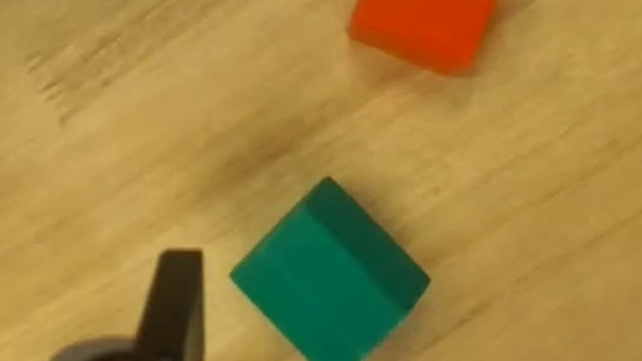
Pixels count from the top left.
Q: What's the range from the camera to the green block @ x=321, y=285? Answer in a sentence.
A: The distance between the lens and the green block @ x=321, y=285 is 223 mm.
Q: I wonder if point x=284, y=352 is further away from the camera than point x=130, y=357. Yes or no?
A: yes
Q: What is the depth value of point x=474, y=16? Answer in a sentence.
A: Point x=474, y=16 appears at a camera distance of 232 mm.
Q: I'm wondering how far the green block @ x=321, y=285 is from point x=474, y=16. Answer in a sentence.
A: The straight-line distance between point x=474, y=16 and the green block @ x=321, y=285 is 78 mm.
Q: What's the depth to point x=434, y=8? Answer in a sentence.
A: From the viewpoint of this photo, point x=434, y=8 is 232 mm away.
